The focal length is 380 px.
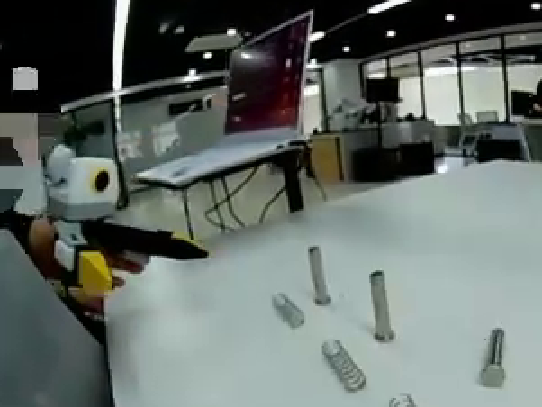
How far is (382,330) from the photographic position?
0.896ft

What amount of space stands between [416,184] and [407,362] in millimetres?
678

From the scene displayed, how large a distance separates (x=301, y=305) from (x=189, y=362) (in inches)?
4.97

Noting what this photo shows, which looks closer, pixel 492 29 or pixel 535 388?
pixel 535 388

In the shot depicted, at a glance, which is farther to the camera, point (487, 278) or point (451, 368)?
point (487, 278)

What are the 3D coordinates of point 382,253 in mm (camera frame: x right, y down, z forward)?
(139, 61, 458)

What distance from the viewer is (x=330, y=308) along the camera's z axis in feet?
1.146

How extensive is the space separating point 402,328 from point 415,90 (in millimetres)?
5645

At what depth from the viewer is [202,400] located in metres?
0.256

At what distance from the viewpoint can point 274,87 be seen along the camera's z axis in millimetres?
759

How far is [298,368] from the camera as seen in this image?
10.55 inches

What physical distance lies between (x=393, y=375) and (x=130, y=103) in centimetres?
597.1

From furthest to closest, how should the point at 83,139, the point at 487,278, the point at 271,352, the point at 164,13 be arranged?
the point at 83,139, the point at 164,13, the point at 487,278, the point at 271,352

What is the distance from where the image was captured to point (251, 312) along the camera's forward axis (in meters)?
0.381

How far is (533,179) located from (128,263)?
83.4 cm

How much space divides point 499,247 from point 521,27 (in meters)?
5.413

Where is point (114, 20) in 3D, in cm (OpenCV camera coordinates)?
(-208.2, -228.0, 407.8)

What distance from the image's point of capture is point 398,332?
280 mm

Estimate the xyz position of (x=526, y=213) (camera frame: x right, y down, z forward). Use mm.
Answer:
(399, 3, 507)

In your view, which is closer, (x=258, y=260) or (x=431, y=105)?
(x=258, y=260)

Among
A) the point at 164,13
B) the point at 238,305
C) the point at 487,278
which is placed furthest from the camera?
the point at 164,13

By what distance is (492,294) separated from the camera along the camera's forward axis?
29.7 cm

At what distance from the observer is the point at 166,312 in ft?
1.403
